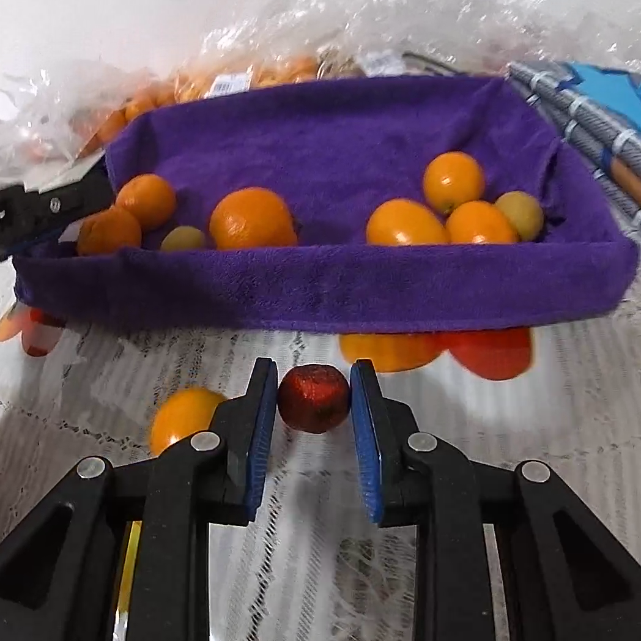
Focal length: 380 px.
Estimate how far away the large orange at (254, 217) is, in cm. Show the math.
Actual span ≈ 3.6 cm
Edges: (210, 220), (291, 215)
Apparent span = √((291 − 210)² + (220 − 215)²) = 81 px
Depth = focal length × actual span ÷ apparent span = 380 × 3.6 ÷ 81 = 16.9 cm
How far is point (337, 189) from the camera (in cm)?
22.3
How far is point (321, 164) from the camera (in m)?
0.247
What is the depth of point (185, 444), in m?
0.076
